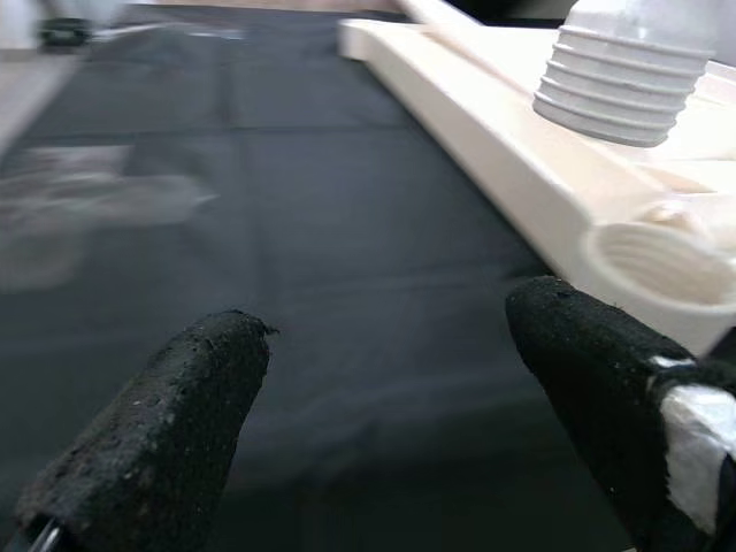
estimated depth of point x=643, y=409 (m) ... 0.062
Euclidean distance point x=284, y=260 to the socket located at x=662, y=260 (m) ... 0.163
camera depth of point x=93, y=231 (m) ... 0.238
